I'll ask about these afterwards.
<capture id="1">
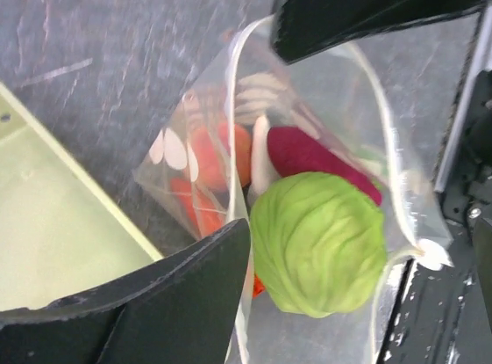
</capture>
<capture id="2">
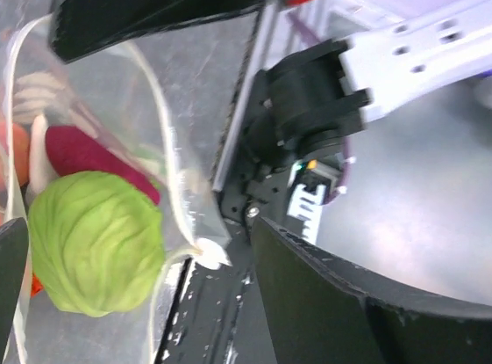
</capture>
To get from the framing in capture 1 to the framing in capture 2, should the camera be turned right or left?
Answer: right
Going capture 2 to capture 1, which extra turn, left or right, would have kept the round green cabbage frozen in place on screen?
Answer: right
